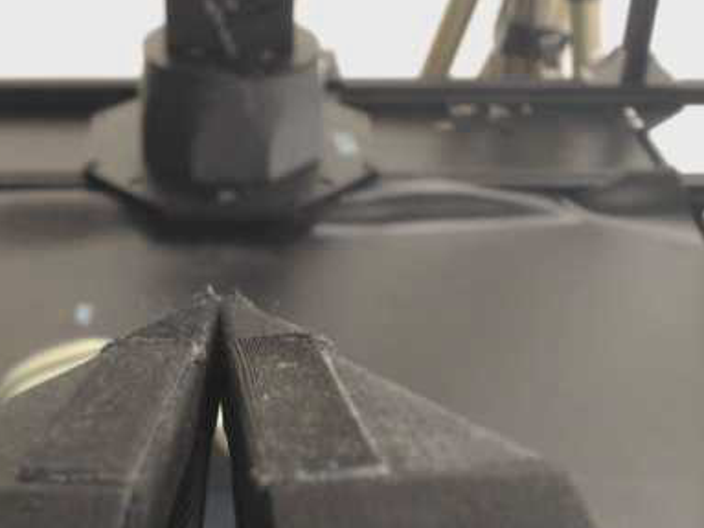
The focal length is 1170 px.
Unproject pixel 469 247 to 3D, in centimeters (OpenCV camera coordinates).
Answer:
(7.3, -1.0, 74.0)

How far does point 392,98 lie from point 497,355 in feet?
1.192

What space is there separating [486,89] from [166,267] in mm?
359

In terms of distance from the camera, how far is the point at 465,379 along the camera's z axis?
61.0cm

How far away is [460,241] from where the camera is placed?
0.745 m

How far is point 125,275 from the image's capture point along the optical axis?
69.3 cm

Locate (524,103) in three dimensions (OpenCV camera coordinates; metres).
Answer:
(0.138, -0.128, 0.956)

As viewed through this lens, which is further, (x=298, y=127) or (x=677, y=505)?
(x=298, y=127)

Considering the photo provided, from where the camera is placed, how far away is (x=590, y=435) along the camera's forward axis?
575 millimetres

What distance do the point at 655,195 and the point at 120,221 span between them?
0.360 m

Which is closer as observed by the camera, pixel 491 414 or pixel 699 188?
pixel 491 414

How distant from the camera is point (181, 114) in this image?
0.725 metres

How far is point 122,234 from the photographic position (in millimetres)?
738

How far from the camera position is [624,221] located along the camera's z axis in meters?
0.782

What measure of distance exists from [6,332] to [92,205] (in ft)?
0.523

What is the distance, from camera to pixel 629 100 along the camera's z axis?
0.970 meters

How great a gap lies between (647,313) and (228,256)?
0.812 feet

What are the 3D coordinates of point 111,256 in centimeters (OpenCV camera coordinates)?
(-14.8, -0.5, 71.3)

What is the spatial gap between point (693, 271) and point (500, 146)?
0.679 ft

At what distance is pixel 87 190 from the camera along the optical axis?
79.1 centimetres

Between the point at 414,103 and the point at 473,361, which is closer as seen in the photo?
the point at 473,361
